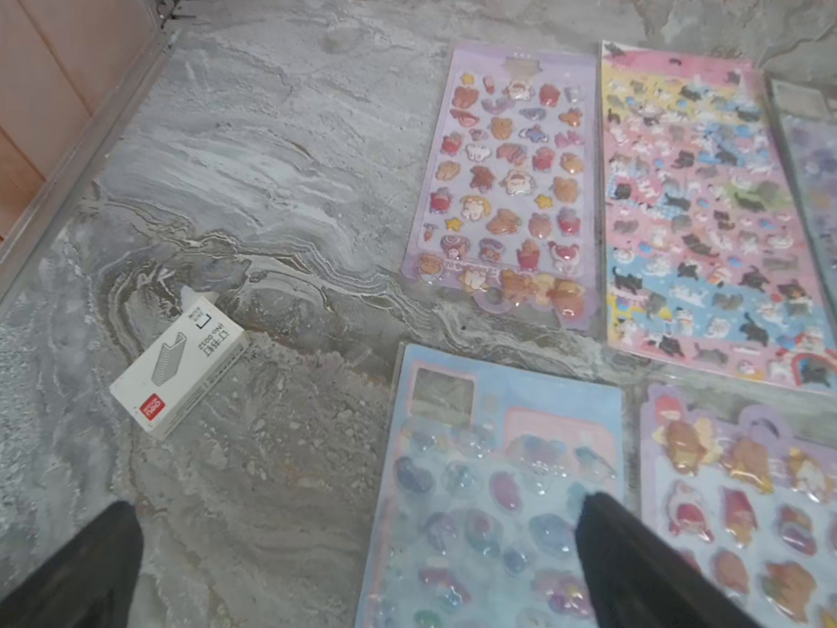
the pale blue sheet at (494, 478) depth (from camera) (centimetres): 18.1
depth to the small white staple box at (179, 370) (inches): 7.9
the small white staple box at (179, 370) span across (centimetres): 3.3
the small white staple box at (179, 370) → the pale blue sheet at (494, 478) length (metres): 0.141
